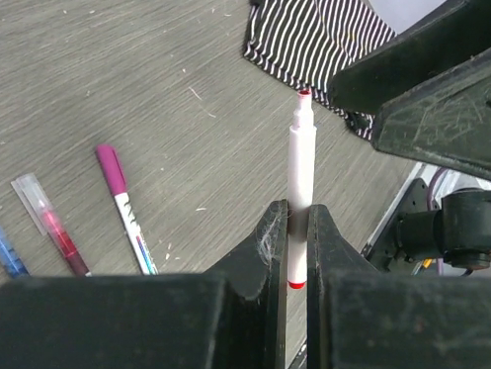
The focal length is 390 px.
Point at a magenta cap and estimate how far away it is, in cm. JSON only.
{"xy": [107, 156], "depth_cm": 30.6}
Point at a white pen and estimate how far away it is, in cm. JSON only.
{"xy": [302, 132], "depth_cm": 10.6}
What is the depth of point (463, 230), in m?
0.424
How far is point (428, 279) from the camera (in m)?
0.036
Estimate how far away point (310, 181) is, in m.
0.119
